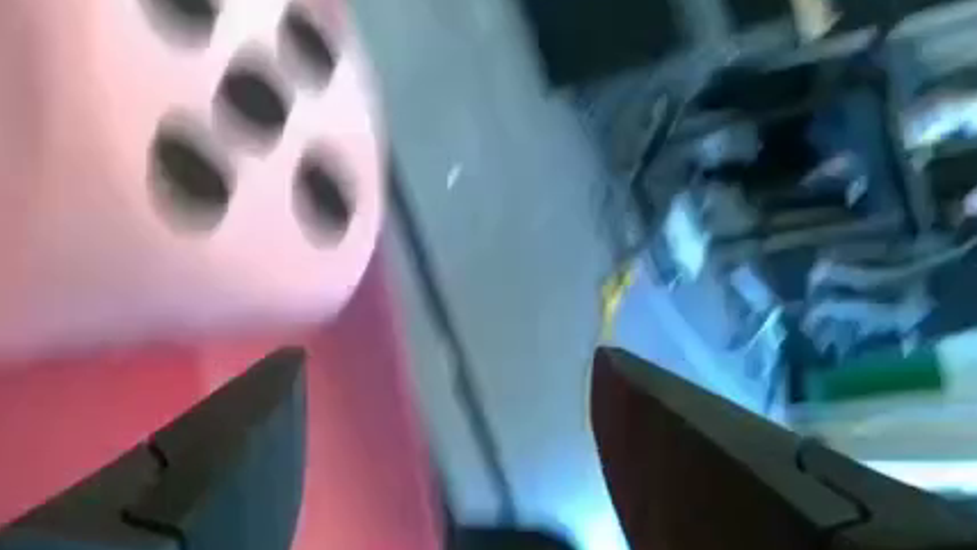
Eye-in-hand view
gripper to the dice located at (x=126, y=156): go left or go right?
Left, no doubt.
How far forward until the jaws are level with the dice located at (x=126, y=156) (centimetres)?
3 centimetres from the fingertips.
